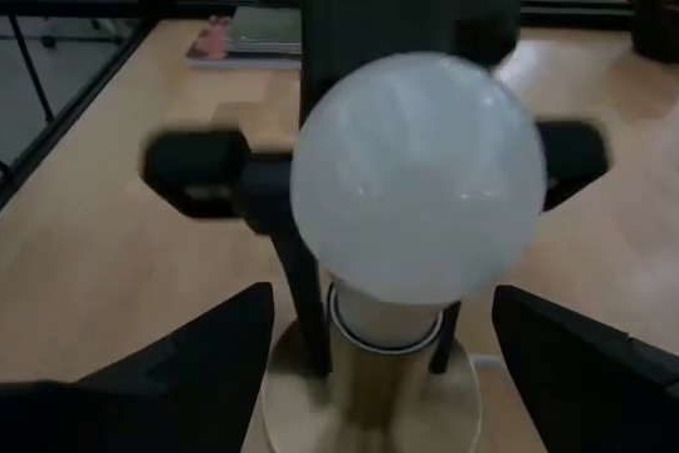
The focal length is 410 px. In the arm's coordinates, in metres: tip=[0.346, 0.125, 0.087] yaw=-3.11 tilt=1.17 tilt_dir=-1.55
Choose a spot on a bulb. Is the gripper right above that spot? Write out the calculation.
Bulb: pixel (415, 178)
Spot straight below the gripper: (375, 357)
Gap right in the picture ≈ 0.003 m
Gap up in the picture ≈ 0.000 m
Picture right, in the arm's axes = (cos(yaw), sin(yaw)) = (cos(-3.11), sin(-3.11)) = (-1.000, -0.032)
Picture up, in the arm's axes = (-sin(yaw), cos(yaw)) = (0.032, -1.000)
Move = gap right × picture right + gap up × picture up = 0.003 × (-1.000, -0.032) + 0.000 × (0.032, -1.000) = (-0.003, 0.000) m
Goal = tip + move = (0.346, 0.125) + (-0.003, 0.000) = (0.343, 0.125) m
Length of the move = √((-0.003)² + 0.000²) = 0.003 m
Lined up (within 0.02 m)? 0.003 < 0.02, so yes
